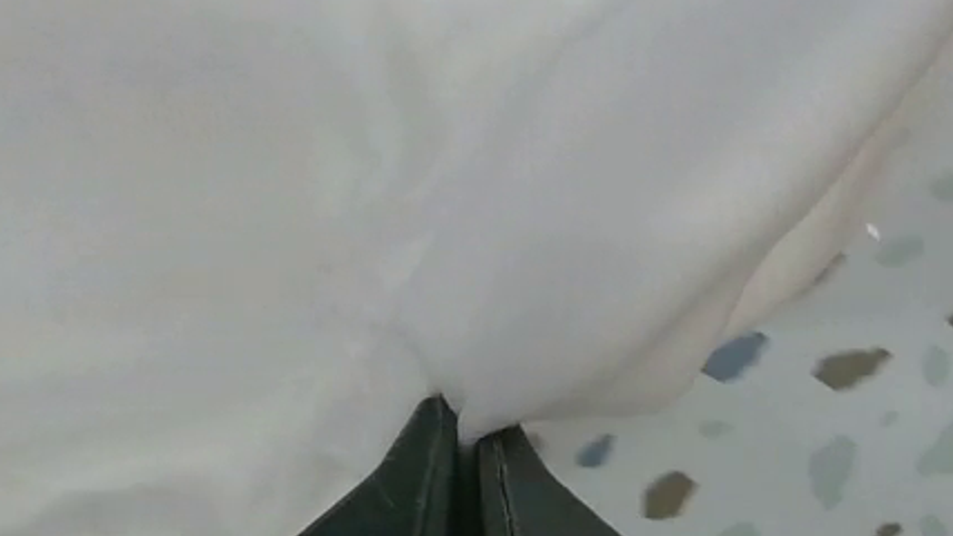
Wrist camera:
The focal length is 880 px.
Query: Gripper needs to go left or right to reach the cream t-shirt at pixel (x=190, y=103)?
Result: In the photo, the cream t-shirt at pixel (x=190, y=103) is found to the left of the gripper.
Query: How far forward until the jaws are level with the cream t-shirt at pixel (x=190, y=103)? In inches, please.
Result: In the pointing direction, the distance still to close between the jaws and the cream t-shirt at pixel (x=190, y=103) is 3.0 in.
